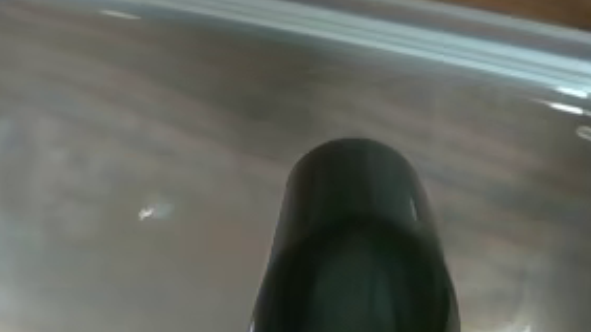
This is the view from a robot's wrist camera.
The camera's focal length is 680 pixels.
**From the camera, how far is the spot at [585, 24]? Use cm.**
20.1 cm

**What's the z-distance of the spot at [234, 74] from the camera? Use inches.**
8.5 in

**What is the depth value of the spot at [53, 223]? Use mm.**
231 mm

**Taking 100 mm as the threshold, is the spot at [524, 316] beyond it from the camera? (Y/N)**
Y

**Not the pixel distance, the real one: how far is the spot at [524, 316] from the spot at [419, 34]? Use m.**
0.095 m

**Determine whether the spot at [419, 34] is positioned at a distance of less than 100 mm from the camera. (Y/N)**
N

